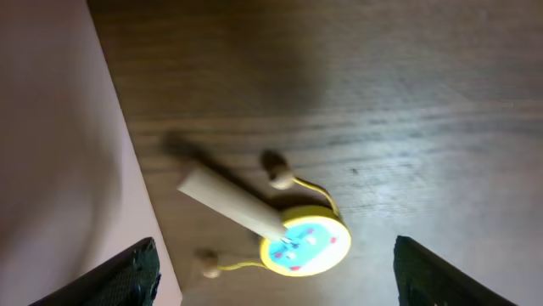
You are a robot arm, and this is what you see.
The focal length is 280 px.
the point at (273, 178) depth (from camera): 13.1 cm
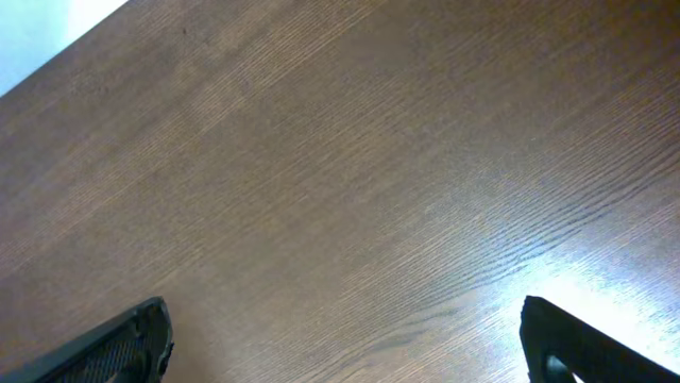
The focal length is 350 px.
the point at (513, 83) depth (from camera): 31.0 cm
